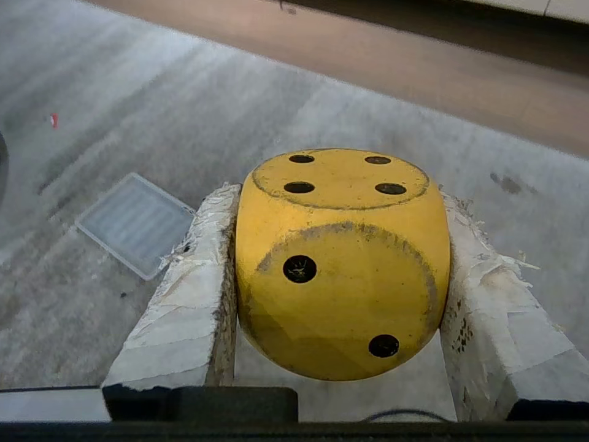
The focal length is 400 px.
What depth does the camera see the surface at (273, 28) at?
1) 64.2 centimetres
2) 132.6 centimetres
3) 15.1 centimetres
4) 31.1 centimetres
2
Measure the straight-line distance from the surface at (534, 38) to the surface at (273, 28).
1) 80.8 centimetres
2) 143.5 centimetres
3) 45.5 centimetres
1
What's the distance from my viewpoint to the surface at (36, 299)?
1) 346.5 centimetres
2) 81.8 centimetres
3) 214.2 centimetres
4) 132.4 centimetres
2
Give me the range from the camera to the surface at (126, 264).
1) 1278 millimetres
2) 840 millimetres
2
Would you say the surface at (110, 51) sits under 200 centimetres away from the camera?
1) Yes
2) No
1
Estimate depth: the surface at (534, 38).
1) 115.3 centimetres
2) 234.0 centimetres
1
